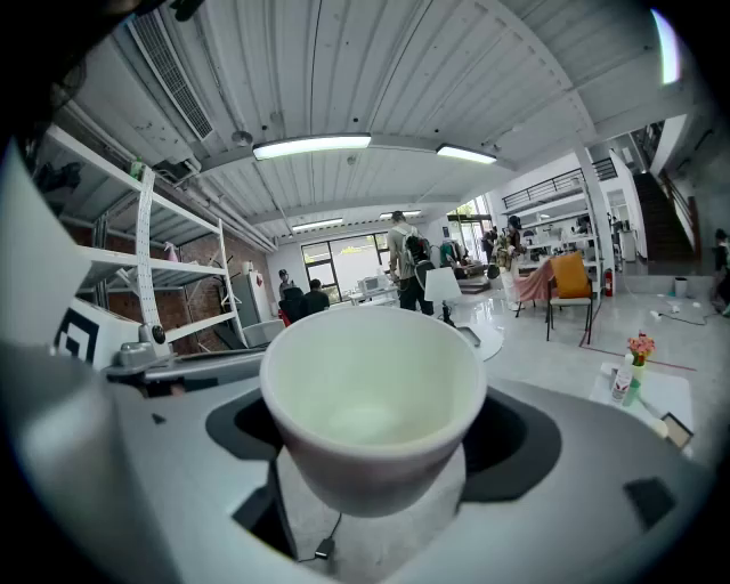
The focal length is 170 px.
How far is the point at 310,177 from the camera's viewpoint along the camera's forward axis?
8.061ft

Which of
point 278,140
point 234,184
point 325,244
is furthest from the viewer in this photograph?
point 325,244

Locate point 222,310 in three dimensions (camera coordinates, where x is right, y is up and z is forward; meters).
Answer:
(-2.047, -0.293, 1.966)

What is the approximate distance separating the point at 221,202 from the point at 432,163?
3.446 meters

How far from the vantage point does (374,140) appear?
1769 mm

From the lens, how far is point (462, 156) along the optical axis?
1.960 m

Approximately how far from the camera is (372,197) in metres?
3.699

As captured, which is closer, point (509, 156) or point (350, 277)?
point (509, 156)

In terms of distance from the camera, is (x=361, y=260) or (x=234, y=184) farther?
(x=361, y=260)

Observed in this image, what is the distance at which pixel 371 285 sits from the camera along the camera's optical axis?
9.041 ft

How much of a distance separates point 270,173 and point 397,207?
10.851 feet

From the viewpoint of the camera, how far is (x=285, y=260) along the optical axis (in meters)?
4.820

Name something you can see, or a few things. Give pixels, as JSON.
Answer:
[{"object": "empty cup", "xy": [372, 399]}]

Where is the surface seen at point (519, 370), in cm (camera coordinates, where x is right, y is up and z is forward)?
(131.2, -70.7, 115.2)

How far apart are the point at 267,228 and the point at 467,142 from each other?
4591 millimetres

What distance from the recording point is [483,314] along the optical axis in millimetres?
2741

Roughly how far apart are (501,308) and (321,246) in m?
4.824

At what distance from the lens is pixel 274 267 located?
4.752 meters
